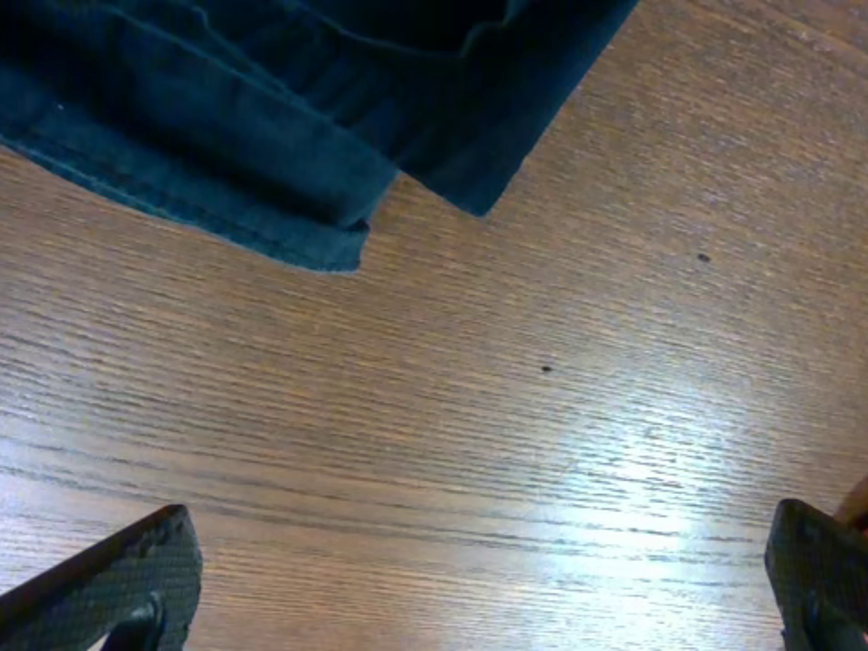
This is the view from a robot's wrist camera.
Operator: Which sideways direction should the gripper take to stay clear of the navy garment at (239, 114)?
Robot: right
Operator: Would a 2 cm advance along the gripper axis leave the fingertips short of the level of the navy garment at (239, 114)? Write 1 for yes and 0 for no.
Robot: 1
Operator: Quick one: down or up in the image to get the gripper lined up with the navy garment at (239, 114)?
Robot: up
